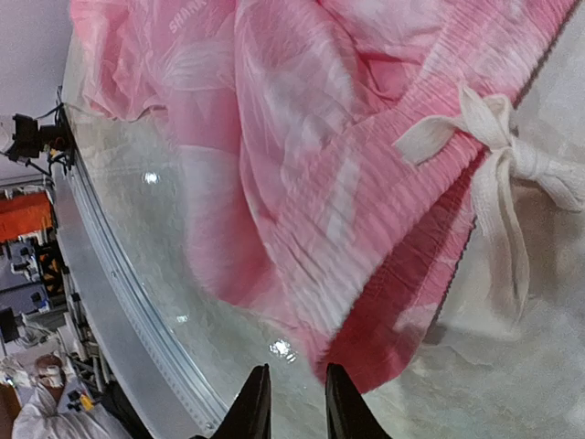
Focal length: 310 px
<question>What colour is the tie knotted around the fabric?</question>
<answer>White or cream</answer>
<question>Say the depth of the rail @ (119, 293). [cm]</question>
<answer>44.8</answer>
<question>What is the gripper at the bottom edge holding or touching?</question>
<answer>It doesn't appear to be holding anything, though its tips are close to the edge of the pink cloth.</answer>
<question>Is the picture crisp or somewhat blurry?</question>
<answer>Somewhat blurry</answer>
<question>Which of the spot at pixel (318, 112) and the spot at pixel (371, 260) is the camera farther from?</question>
<answer>spot at pixel (318, 112)</answer>
